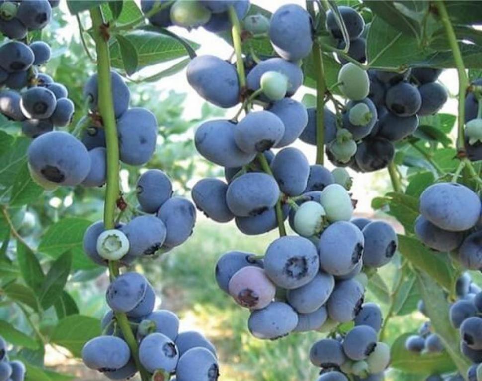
Input: Can you tell whether the blueberry near (220,144) is broader than 3 cm? Write 1 for yes and 0 for no.
Output: 0
Input: From where this photo was taken, how far away is the unripe green blueberry near (336,203)? (Unit: centimetres)
Output: 33.8 cm or so.
Input: Measure longest side of the unripe green blueberry near (336,203). (Unit: centimetres)
Output: 1.1 cm or so.
Input: how far away is the green stem near (238,47) from the blueberry near (220,144)
(Unit: centimetres)
Output: Just about 2.7 cm.
